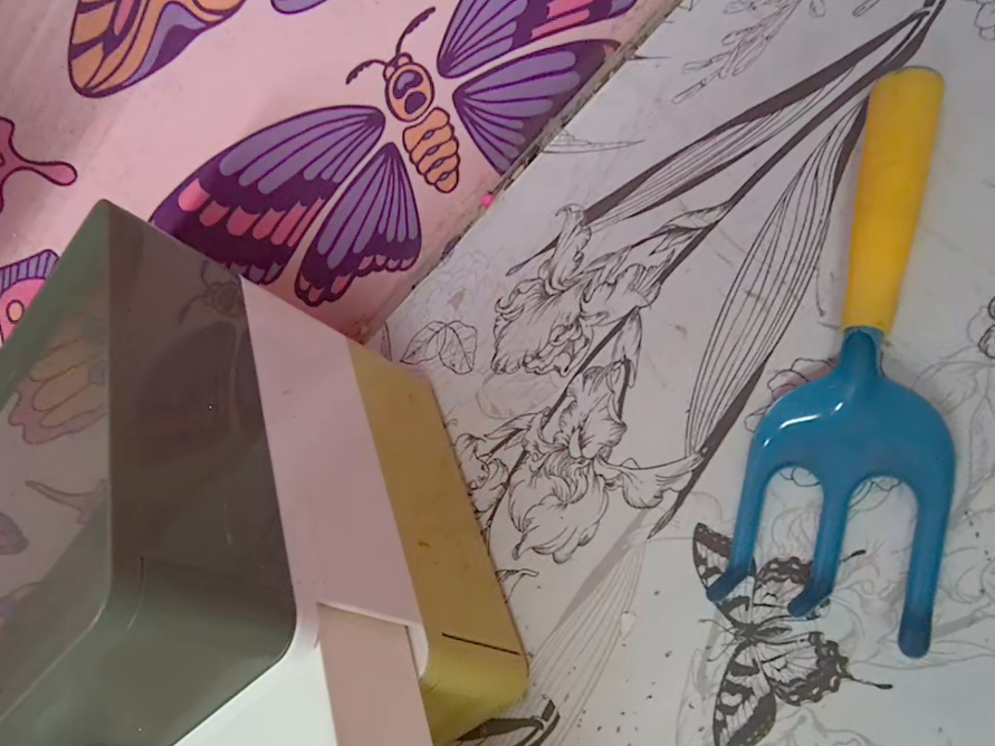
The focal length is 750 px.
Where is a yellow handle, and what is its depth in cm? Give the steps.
Position in the image: (910, 92)
Endpoints: (869, 327), (910, 67)
Size in the image = sqrt((910 - 869)**2 + (327 - 67)**2) = 263 px
Real size ~ 9.9 cm
Depth = focal length * real size / size in the image = 750 * 9.9 / 263 = 28.2 cm
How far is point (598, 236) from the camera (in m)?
0.415
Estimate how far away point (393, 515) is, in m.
0.352
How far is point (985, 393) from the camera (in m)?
0.269
